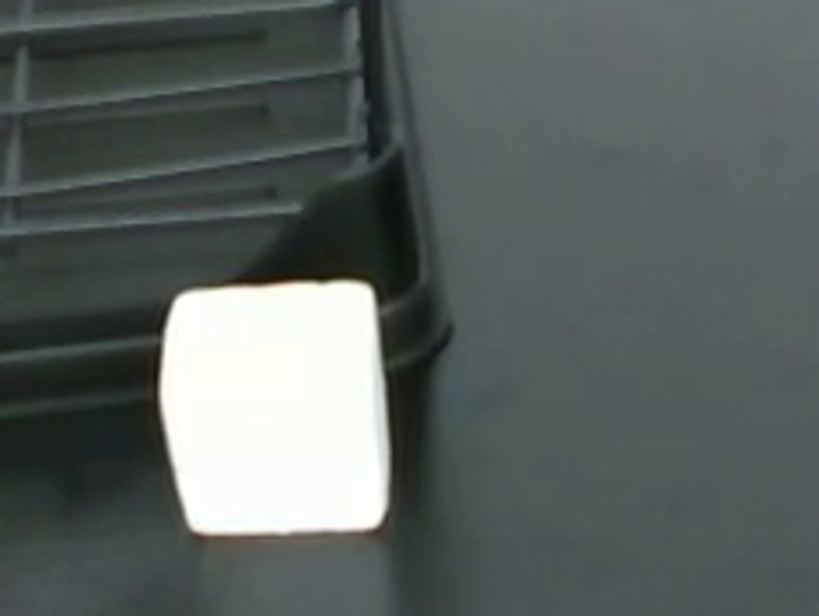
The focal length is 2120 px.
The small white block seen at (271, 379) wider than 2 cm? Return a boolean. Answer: true
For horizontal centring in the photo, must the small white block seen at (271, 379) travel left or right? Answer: right
